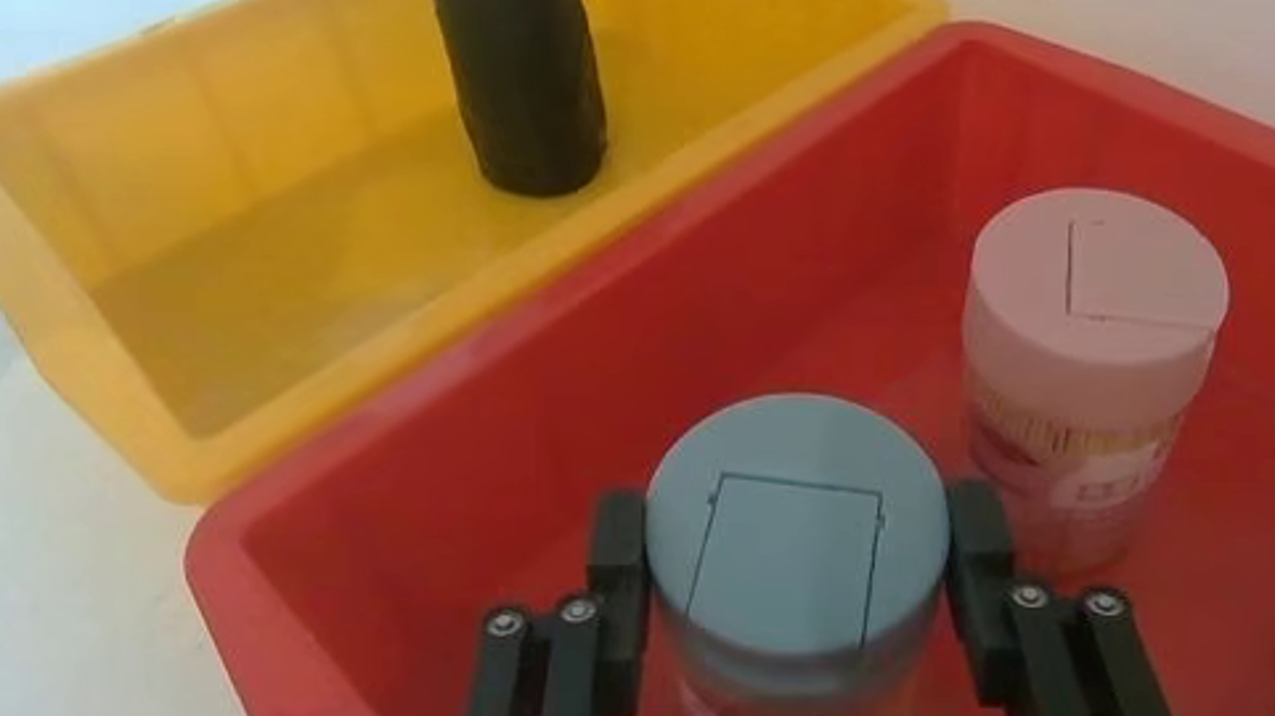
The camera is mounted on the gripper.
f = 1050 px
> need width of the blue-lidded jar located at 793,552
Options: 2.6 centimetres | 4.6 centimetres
4.6 centimetres
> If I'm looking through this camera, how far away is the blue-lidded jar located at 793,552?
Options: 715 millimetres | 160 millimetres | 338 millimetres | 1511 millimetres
160 millimetres
